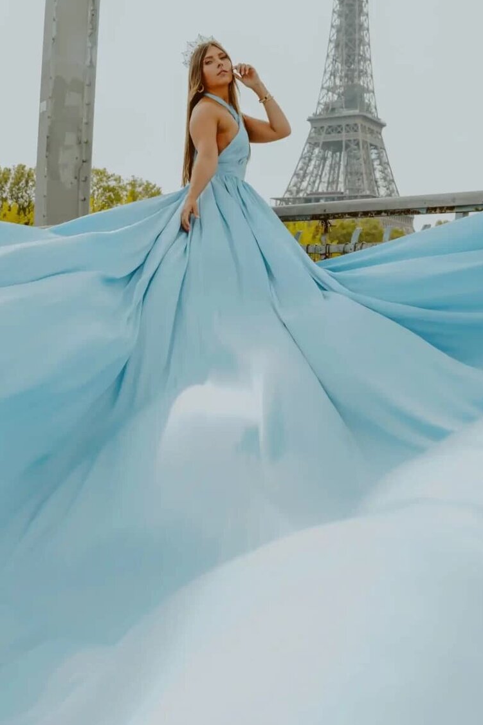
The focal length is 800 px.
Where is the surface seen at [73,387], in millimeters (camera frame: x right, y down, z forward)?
(-388, 58, 1844)

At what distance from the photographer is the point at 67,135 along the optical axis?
207 inches

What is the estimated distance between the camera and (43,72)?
17.2 feet

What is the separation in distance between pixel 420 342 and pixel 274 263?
0.63 metres

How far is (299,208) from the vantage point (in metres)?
4.10

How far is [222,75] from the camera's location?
3142 millimetres

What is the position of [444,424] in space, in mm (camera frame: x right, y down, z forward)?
(473, 144, 1881)

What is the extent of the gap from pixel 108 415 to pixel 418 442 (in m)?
0.72

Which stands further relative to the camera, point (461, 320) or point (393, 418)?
point (461, 320)

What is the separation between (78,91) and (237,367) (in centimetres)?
387

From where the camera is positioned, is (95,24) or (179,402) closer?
(179,402)

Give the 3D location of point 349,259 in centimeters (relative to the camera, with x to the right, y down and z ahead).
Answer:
(42, -40, 311)

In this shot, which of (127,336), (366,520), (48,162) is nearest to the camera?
(366,520)

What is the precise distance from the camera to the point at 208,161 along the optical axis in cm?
292

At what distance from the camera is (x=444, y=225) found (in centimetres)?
285

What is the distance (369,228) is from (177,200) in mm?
25896

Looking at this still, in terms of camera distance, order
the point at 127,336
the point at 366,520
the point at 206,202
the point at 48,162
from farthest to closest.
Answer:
the point at 48,162 > the point at 206,202 > the point at 127,336 > the point at 366,520

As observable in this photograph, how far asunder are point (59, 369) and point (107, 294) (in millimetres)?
566

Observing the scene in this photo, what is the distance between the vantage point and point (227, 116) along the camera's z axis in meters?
3.09

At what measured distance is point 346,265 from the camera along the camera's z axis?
3085 mm

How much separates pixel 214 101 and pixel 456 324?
135 cm

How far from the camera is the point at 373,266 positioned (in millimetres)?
2902

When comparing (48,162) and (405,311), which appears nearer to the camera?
(405,311)
